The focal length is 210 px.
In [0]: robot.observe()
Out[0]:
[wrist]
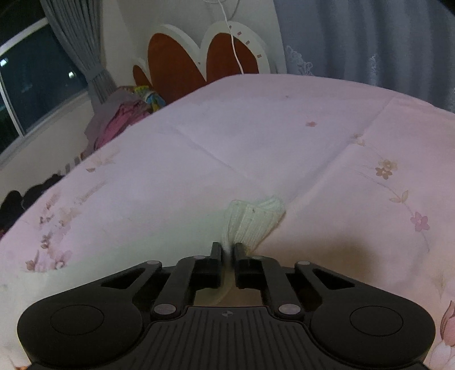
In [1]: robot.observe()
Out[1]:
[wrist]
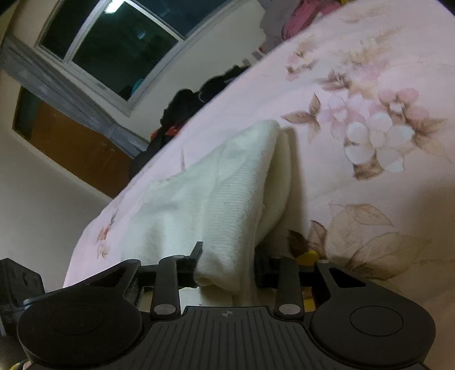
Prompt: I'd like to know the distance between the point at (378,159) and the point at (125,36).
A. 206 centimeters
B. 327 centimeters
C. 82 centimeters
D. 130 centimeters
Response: A

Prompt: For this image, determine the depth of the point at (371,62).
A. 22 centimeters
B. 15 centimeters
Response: B

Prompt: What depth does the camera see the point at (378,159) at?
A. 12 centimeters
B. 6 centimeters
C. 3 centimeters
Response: A

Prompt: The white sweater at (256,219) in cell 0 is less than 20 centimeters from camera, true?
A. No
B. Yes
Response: B

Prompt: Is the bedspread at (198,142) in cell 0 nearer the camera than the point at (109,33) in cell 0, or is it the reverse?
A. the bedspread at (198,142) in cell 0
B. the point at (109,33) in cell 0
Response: A

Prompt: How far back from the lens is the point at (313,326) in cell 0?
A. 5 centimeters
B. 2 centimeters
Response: A

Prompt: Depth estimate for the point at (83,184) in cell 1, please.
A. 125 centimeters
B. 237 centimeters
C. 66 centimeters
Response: B

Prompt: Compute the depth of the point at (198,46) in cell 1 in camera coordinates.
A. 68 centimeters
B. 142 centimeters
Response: B

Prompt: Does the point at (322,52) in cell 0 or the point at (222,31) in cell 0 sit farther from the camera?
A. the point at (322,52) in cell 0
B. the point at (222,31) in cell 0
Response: B

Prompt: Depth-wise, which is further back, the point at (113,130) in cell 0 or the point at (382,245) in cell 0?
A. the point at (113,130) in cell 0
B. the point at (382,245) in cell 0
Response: A

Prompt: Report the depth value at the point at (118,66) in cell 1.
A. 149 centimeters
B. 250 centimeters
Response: A

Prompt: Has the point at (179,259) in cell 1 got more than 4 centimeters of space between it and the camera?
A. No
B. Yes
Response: B

